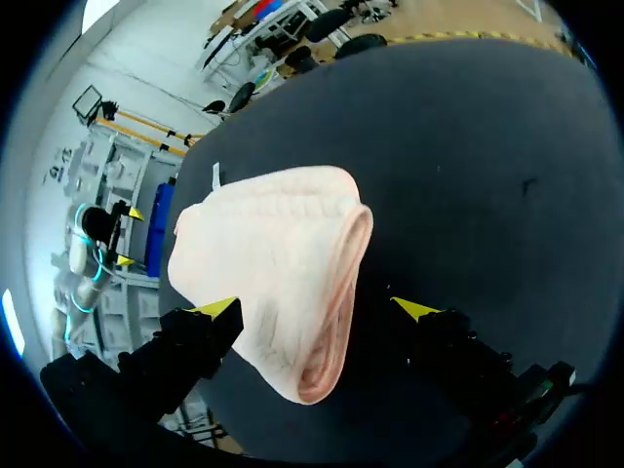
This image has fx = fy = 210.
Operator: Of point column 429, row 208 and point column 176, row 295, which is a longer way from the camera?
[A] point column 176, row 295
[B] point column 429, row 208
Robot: [A] point column 176, row 295
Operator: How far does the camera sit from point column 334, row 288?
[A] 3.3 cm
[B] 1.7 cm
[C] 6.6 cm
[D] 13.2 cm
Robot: [D] 13.2 cm
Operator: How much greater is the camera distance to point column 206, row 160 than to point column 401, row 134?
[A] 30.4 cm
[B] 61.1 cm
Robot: [A] 30.4 cm
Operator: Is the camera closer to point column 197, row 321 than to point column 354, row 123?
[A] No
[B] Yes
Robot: [B] Yes
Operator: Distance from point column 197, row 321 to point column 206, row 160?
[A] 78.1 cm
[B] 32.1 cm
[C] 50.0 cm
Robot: [C] 50.0 cm
